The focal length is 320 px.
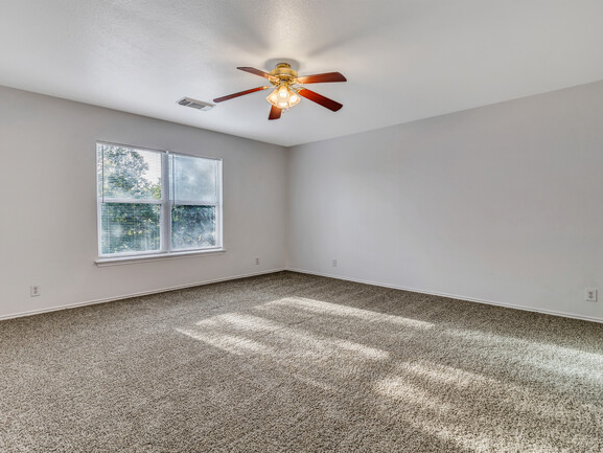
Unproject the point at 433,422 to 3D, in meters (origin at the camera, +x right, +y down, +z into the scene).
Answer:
(0.74, 1.10, 1.80)

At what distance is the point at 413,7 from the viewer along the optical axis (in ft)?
7.00

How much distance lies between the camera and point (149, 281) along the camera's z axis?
4.52 m

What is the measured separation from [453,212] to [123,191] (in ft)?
14.8

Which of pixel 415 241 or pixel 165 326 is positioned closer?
pixel 165 326

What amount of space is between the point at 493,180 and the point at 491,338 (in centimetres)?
204

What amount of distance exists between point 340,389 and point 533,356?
5.77ft

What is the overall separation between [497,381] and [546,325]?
5.27 feet

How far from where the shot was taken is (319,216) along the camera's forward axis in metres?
5.96

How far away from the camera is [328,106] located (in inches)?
121

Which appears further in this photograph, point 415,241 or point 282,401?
point 415,241

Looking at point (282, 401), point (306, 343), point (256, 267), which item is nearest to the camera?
point (282, 401)

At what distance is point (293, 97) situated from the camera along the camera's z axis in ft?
9.69

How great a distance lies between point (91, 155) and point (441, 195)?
467 centimetres

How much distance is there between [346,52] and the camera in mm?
2715

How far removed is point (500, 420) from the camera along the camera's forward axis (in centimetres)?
183

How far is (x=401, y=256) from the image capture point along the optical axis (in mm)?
4883

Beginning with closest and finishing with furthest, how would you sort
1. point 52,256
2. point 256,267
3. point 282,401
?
point 282,401, point 52,256, point 256,267

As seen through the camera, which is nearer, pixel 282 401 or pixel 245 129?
pixel 282 401

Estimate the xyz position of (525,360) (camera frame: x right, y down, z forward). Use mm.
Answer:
(1803, 1080, 2592)

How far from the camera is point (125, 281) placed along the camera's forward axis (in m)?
4.28

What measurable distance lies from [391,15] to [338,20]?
0.37m

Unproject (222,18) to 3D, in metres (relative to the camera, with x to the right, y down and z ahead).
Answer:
(-0.56, -1.46, 2.23)
